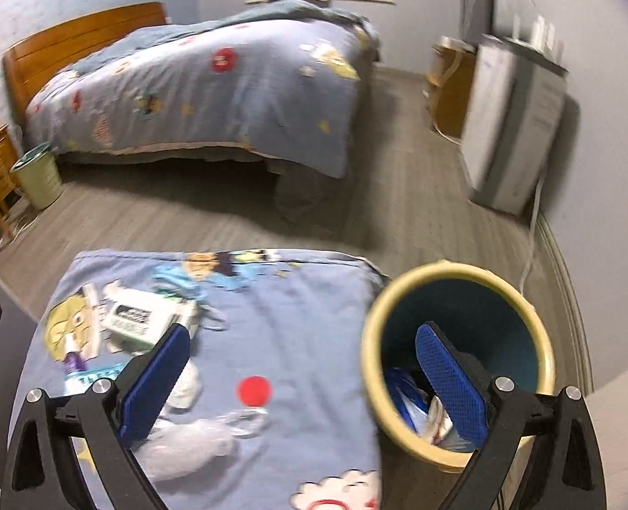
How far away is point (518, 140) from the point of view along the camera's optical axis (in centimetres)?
68.0

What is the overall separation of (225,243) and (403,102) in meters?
1.698

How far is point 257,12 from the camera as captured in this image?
0.647m

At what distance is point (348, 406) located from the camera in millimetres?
253

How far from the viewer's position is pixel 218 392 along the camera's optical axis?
26.9cm

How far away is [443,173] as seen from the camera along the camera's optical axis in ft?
3.391

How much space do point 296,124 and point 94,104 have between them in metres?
0.929

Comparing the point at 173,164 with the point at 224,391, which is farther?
the point at 173,164

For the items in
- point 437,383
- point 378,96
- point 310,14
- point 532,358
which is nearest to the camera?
point 437,383

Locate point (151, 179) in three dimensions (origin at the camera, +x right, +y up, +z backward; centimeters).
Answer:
(-66.7, 31.1, -98.5)

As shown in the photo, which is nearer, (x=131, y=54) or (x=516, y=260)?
(x=516, y=260)

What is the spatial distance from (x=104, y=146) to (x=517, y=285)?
1579 millimetres

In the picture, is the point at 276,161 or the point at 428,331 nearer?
the point at 428,331

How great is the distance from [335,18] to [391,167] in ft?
2.055

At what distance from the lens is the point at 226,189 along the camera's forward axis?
921mm

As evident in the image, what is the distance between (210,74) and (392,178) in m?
0.712

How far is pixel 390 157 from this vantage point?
109.9 cm

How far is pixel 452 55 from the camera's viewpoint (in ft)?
3.342

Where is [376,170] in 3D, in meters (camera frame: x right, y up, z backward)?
(0.238, 0.322, -1.020)

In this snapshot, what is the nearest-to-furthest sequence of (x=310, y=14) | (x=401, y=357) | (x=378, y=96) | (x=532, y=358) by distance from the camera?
(x=532, y=358)
(x=401, y=357)
(x=310, y=14)
(x=378, y=96)

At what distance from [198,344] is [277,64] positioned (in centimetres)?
62.1

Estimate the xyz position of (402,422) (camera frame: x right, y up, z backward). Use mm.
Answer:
(83, -155, -218)

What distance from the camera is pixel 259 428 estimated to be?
242mm
